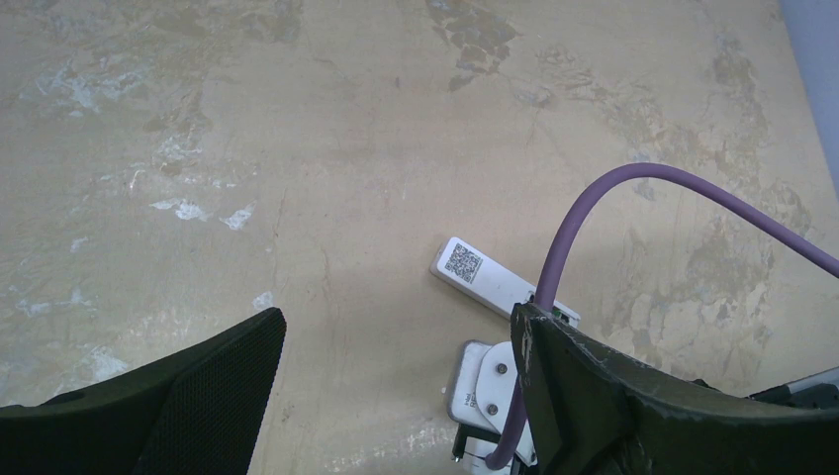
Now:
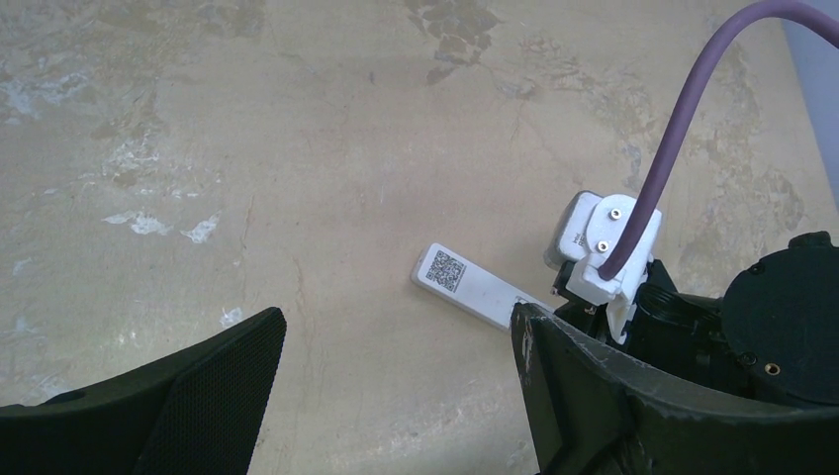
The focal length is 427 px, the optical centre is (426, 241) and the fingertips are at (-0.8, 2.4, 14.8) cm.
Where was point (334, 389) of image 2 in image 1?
[355, 371]
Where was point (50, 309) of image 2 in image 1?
[102, 284]
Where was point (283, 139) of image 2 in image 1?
[315, 136]
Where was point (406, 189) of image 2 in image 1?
[427, 187]
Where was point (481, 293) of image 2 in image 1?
[496, 286]
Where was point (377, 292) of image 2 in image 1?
[398, 282]
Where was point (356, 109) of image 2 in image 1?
[382, 111]
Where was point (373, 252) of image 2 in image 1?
[395, 244]
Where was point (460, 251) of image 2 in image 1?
[477, 246]
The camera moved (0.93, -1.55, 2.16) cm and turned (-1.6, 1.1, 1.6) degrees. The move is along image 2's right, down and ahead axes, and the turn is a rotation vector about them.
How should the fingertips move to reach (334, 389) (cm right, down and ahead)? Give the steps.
In image 1: (355, 371)
Lens distortion: small
Corrected for the turn = (355, 371) rotated by (1.6, -1.1, -1.6) degrees = (351, 361)
Shift in y = 361 - 389 = -28 px
Pixels from centre = 361 - 241 = 120 px
Depth = (focal length × move down - pixels from centre × move ahead) / shift = (427 × (-1.55) - 120 × 2.16) / (-28) = (-661.85 - 259.2) / (-28) = -921.05 / (-28) = 32.9 cm
Right of the camera = (x - centre x) × depth / focal length = (334 - 426) × 32.9 / 427 = -7.1 cm
Down from the camera = (y - centre y) × depth / focal length = (389 - 241) × 32.9 / 427 = 11.4 cm
From the fingertips = (right, down, depth) - fingertips = (-7.1, 11.4, 32.9) - (-0.8, 2.4, 14.8) = (-6.3, 9.0, 18.1) cm
Is that point where the fingertips would close? no
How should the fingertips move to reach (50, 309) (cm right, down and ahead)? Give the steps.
In image 1: (102, 284)
Lens distortion: small
Corrected for the turn = (102, 284) rotated by (1.6, -1.1, -1.6) degrees = (91, 282)
Shift in x = 91 - 50 = 41 px
Pixels from centre = 91 - 426 = -335 px
Depth = (focal length × move right - pixels from centre × move ahead) / shift = (427 × 0.93 - (-335) × 2.16) / 41 = (397.11 - (-723.6)) / 41 = 1120.71 / 41 = 27.3 cm
Right of the camera ≈ -24.4 cm
Down from the camera ≈ 4.4 cm
From the fingertips = (right, down, depth) - fingertips = (-24.4, 4.4, 27.3) - (-0.8, 2.4, 14.8) = (-23.6, 2.0, 12.5) cm
Is that point where the fingertips would close? no
